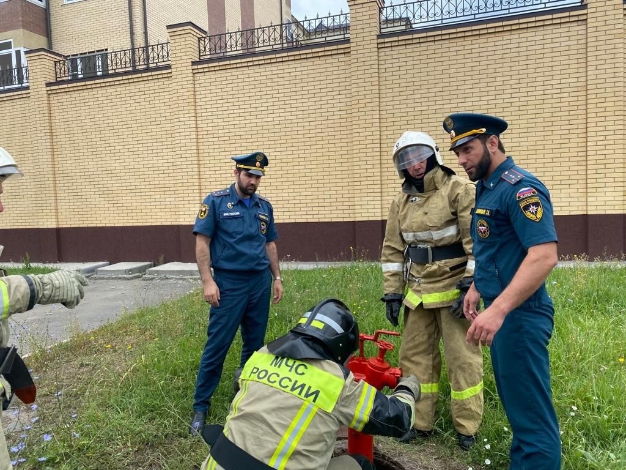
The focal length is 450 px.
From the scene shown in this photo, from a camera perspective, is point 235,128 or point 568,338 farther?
point 235,128

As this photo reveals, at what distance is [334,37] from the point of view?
8.78 meters

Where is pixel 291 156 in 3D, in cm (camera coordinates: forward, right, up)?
(891, -43, 154)

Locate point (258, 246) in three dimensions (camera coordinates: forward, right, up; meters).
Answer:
(3.59, -0.43, -0.09)

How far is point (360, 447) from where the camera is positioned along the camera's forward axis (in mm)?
2305

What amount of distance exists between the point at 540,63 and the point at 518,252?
6.59 m

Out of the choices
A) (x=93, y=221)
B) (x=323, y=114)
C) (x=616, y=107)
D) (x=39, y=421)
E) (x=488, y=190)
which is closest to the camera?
(x=488, y=190)

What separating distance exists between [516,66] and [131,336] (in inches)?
281

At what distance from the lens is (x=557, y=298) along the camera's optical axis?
16.2ft

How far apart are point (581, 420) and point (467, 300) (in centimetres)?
111

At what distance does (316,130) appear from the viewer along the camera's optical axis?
8.70 m

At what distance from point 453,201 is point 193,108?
7569mm

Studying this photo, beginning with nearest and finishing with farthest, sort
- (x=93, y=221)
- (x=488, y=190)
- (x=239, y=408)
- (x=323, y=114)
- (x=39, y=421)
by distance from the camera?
(x=239, y=408) < (x=488, y=190) < (x=39, y=421) < (x=323, y=114) < (x=93, y=221)

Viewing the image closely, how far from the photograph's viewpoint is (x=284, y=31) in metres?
8.99

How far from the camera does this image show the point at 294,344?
180cm

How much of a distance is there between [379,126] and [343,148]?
78cm

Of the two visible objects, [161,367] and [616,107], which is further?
[616,107]

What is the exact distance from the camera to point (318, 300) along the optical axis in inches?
215

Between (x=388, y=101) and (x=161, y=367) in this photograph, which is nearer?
(x=161, y=367)

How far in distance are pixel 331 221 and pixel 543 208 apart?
6737mm

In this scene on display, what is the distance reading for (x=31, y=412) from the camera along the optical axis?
355cm

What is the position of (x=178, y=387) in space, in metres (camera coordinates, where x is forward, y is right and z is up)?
(3.68, -1.09, -1.24)

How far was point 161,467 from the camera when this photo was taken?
280 centimetres
